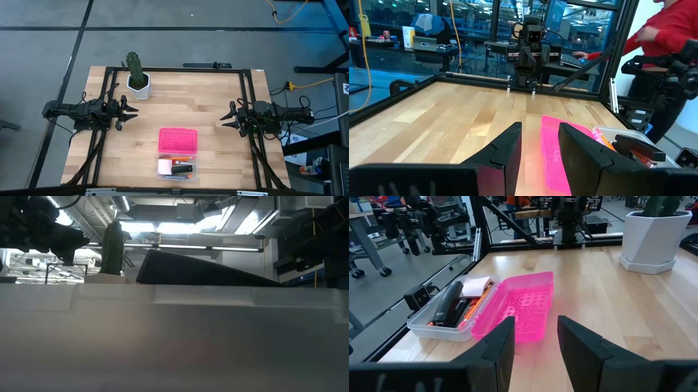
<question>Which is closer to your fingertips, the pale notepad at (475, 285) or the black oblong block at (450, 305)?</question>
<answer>the black oblong block</answer>
